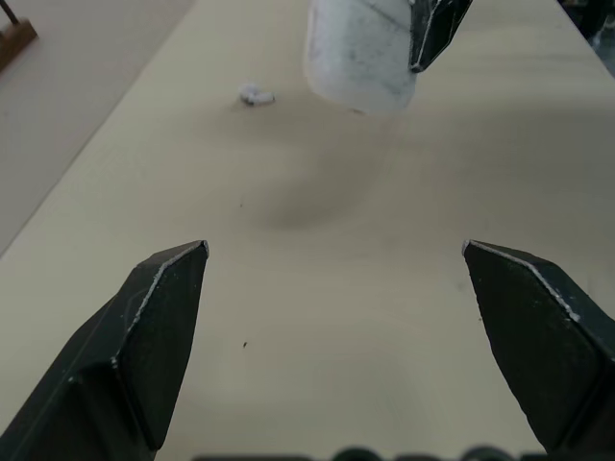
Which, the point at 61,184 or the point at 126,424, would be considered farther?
the point at 61,184

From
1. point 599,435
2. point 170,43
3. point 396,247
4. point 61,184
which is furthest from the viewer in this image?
point 170,43

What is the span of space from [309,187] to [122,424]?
0.18 m

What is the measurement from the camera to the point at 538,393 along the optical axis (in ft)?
0.24

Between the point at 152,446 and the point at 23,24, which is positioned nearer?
the point at 152,446

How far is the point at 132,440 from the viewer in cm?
6.5

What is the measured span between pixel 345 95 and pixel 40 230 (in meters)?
0.20

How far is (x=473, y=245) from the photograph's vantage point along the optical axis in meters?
0.10

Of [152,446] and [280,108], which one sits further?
[280,108]

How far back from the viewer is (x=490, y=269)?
0.290 ft

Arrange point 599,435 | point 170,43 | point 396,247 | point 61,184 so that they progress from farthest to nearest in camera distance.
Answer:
point 170,43 > point 61,184 > point 396,247 > point 599,435

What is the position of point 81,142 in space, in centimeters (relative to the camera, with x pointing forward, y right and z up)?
(28.3, -17.1, 6.6)

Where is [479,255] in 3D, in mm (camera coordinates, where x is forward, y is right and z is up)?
(93, 42, -6)

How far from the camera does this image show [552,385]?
6.8cm

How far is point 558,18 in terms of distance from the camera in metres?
0.33

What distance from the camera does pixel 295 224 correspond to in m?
0.21

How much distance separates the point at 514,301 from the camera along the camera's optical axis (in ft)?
0.26

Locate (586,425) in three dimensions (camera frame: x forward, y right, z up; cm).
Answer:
(6.2, 4.6, -3.2)

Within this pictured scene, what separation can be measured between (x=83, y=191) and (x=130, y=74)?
0.15 m

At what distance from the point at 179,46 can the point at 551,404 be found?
407 mm

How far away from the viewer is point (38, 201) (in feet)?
0.81

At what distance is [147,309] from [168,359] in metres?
0.01
